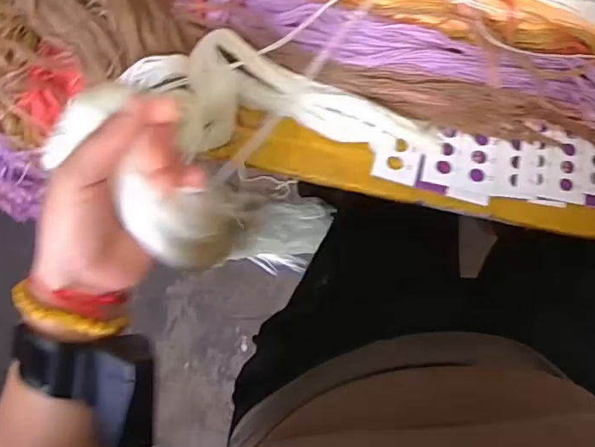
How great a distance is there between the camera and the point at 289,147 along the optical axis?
0.379 m

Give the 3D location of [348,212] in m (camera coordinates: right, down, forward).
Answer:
(0.057, -0.012, 0.592)

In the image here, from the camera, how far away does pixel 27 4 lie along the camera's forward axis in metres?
0.332

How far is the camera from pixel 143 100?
0.255 meters

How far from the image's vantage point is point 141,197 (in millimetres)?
270

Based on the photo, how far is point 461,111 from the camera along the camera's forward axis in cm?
35.6

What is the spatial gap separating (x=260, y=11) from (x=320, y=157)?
4.78 inches

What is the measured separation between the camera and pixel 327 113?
0.370 meters

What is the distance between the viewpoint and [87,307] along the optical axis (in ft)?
0.892

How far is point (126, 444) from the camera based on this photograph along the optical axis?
26.8 cm

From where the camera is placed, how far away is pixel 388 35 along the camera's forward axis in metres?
0.360

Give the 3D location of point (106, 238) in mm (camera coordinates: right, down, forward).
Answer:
(-102, 10, 271)

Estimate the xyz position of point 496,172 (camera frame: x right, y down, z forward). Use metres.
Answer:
(0.142, -0.034, 0.359)

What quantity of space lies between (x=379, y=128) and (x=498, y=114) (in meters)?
0.088
